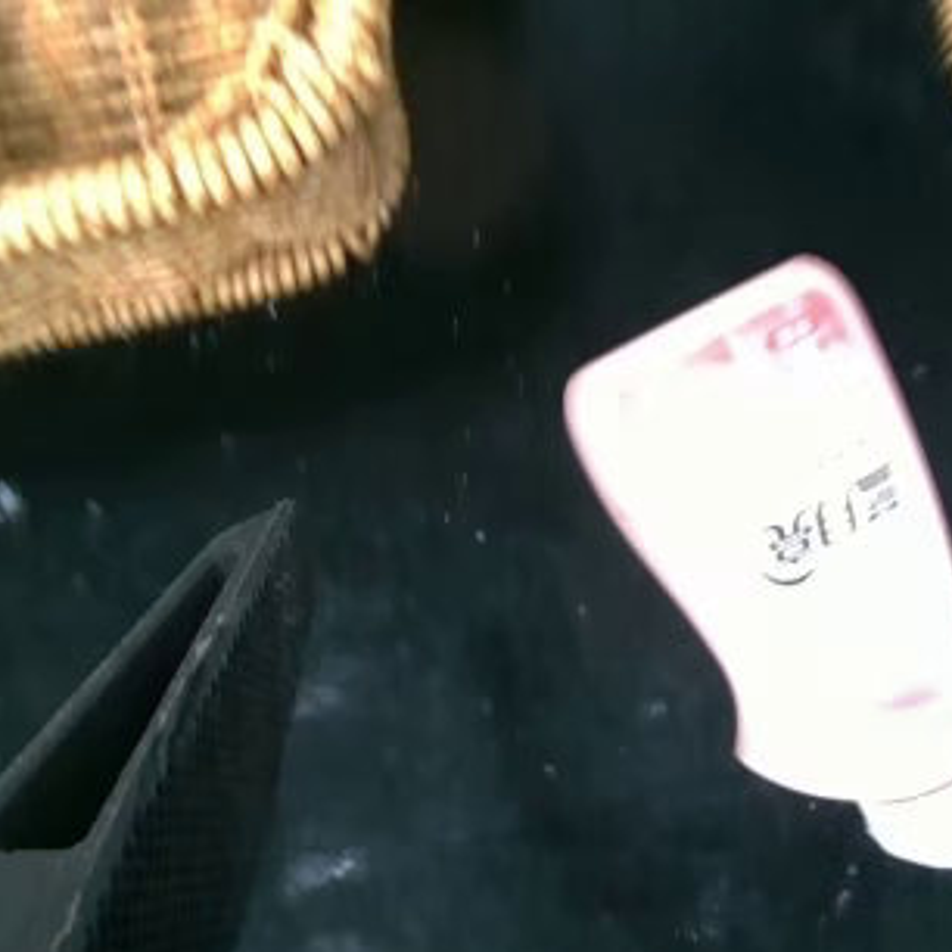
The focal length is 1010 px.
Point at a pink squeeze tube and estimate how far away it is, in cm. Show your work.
Location: (822, 533)
Edge pixels: (686, 315), (926, 794)
Apparent span = sqrt((926 - 686)^2 + (794 - 315)^2) = 536 px
Actual span: about 9.5 cm
Distance from the camera = focal length * actual span / apparent span = 1010 * 9.5 / 536 = 17.9 cm
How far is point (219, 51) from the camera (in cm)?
17.3
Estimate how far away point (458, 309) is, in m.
0.189
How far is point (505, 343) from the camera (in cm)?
19.0
